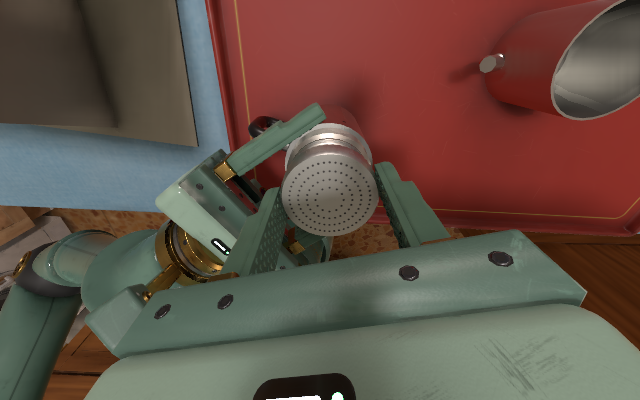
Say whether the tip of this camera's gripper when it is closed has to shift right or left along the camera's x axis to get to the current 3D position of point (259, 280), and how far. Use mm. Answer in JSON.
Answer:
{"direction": "left", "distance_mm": 24}

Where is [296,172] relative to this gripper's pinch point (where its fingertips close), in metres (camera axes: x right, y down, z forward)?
(-0.020, -0.008, -0.020)

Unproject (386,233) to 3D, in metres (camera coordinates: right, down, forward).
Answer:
(0.392, 0.198, 1.350)

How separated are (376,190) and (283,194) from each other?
56mm

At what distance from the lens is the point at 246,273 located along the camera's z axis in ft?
0.30

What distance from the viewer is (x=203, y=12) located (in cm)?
19.6

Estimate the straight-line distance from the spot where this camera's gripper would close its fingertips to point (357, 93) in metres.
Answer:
0.12

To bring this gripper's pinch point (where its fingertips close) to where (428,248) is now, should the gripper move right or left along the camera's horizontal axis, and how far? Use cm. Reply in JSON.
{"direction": "right", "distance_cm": 2.3}

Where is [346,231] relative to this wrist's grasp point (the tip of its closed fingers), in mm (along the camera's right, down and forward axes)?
(12, 29, 2)

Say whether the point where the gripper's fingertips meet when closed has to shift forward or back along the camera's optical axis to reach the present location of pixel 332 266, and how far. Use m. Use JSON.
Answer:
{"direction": "back", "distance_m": 0.088}

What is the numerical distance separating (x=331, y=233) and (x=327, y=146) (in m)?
0.06

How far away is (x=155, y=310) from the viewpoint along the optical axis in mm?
69

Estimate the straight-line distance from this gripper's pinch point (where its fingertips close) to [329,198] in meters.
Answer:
0.01

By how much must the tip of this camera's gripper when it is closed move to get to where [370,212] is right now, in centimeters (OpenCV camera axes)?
(2.6, 1.6, -0.7)

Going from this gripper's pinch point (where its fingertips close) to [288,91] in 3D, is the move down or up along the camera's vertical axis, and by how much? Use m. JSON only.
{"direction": "up", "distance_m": 0.097}

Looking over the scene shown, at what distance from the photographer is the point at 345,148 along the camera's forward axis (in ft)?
0.44

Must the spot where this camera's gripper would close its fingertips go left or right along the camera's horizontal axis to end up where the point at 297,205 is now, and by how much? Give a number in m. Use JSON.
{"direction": "left", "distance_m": 0.020}

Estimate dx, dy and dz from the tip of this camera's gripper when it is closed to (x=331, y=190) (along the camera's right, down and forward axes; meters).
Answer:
(0.001, 0.002, -0.014)

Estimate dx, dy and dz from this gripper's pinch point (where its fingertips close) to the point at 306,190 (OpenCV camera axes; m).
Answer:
(-0.014, 0.002, -0.014)
